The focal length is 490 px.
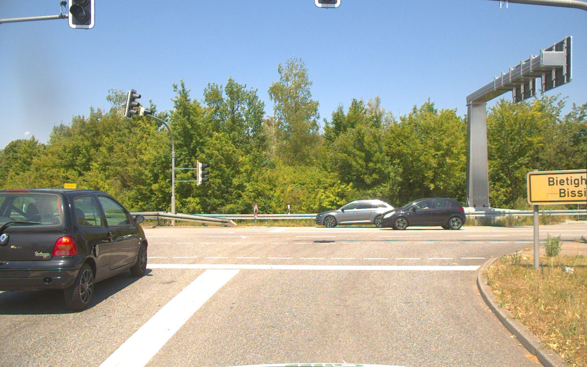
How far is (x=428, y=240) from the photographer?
14.6 meters

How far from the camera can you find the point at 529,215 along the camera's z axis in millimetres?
31349

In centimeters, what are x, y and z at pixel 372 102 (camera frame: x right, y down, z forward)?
(966, -967, 6453)

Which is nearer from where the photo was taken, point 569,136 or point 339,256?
point 339,256

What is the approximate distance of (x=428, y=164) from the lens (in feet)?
105

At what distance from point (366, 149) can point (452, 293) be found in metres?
26.2

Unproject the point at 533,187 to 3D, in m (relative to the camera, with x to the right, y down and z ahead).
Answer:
(3.85, 0.12, 8.07)

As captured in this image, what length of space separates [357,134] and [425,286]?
2601cm

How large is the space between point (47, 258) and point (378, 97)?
6170 centimetres

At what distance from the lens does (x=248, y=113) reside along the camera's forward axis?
40.2 metres

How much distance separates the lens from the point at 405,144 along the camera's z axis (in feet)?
109

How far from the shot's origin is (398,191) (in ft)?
125

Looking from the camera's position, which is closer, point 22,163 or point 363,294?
point 363,294

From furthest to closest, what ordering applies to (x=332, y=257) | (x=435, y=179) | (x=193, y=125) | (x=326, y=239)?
(x=193, y=125) > (x=435, y=179) > (x=326, y=239) > (x=332, y=257)

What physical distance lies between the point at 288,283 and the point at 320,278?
0.73 m

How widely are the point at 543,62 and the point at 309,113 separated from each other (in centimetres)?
2327

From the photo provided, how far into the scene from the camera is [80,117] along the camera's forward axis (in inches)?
2035

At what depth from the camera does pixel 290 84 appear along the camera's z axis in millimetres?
45511

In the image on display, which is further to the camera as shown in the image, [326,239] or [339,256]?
[326,239]

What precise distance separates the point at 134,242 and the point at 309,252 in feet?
15.6

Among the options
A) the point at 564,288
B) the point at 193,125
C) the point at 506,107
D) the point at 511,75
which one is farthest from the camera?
the point at 506,107

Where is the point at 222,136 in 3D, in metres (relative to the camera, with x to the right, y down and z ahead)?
(-5.83, -3.23, 37.84)

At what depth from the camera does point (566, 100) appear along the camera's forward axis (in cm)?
4080
